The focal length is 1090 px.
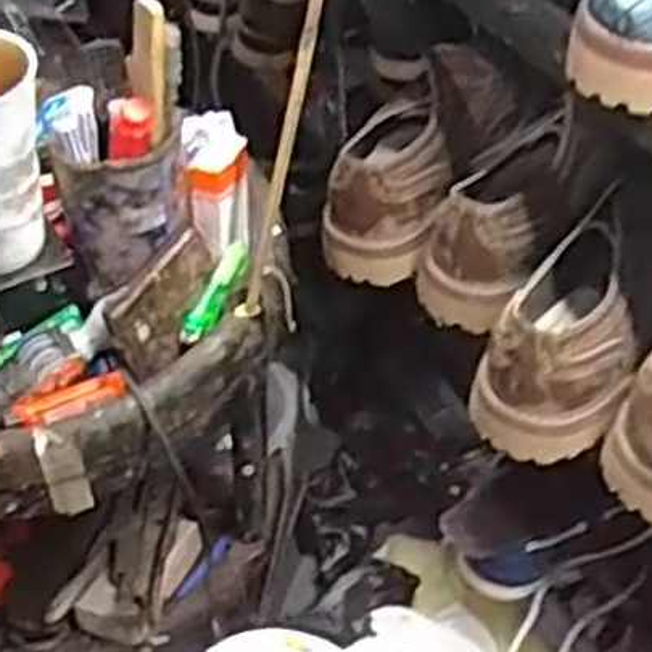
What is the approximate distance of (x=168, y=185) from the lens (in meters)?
0.699

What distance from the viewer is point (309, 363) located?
1.231 meters

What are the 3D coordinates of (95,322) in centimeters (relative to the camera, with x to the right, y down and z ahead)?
(-15.1, -0.2, 70.5)

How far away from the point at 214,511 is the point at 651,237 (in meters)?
0.418

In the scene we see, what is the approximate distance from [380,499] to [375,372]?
0.683 ft

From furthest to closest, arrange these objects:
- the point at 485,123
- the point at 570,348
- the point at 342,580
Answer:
1. the point at 342,580
2. the point at 485,123
3. the point at 570,348

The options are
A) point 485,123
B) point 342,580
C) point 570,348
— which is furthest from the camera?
point 342,580

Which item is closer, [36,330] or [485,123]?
[36,330]

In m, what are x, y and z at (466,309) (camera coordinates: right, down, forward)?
(0.098, -0.011, 0.789)

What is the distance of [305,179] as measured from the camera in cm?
116.1

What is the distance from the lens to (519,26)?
67.7 centimetres

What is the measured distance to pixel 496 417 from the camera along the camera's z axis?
2.340ft

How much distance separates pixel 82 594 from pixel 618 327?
463 millimetres

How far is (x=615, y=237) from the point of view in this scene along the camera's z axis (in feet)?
2.287

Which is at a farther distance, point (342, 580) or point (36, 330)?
point (342, 580)

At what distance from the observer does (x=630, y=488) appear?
0.675 metres

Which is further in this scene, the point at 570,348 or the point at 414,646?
the point at 414,646

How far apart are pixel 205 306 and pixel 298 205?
46.2 cm

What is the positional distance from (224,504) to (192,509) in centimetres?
3.2

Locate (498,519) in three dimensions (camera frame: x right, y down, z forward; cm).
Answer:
(13.0, 14.7, 84.3)

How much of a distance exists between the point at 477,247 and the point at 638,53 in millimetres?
211

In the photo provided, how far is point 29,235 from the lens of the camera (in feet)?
2.318

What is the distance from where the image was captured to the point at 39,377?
2.237 ft
